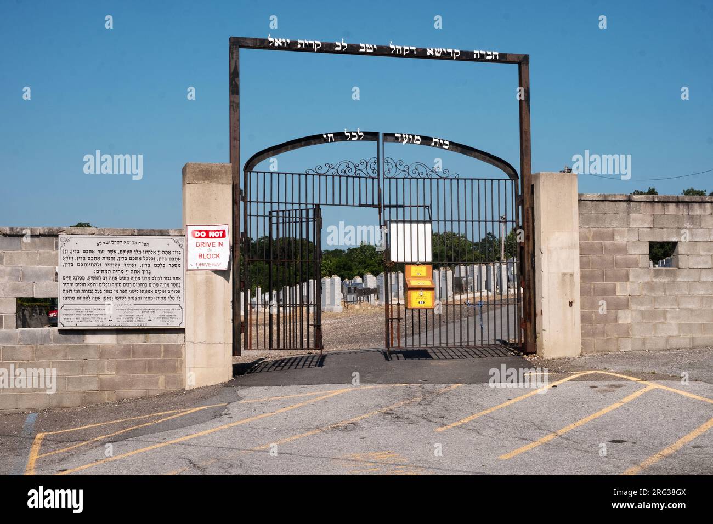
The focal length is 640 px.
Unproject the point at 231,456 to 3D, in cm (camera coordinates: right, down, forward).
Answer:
(-127, 199, 657)

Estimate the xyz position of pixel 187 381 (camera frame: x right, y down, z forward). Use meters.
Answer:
(-2.60, 1.84, 9.88)

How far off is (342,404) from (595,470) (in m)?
3.65

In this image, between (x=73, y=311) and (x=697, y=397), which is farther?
(x=73, y=311)

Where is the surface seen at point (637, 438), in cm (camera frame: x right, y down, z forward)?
(295, 185, 677)

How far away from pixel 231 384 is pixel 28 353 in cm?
305

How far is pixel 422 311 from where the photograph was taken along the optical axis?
2878cm

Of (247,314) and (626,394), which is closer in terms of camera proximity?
(626,394)

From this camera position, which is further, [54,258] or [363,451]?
[54,258]

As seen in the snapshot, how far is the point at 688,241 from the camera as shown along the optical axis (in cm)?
1191

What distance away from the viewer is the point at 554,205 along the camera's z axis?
1110 cm

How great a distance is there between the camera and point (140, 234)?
387 inches

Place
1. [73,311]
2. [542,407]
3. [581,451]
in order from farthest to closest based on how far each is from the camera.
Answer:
1. [73,311]
2. [542,407]
3. [581,451]

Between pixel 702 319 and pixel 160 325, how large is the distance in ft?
31.5

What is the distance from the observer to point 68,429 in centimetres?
850

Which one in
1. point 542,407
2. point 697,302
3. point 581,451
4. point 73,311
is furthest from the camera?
point 697,302

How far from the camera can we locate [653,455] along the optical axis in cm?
620

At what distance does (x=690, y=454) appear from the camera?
6.18 m

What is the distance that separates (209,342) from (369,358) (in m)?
3.14

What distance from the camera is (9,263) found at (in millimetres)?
9711

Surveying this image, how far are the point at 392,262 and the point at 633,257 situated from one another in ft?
14.4

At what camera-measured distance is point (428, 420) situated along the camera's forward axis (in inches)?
305

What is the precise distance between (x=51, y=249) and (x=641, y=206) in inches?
395
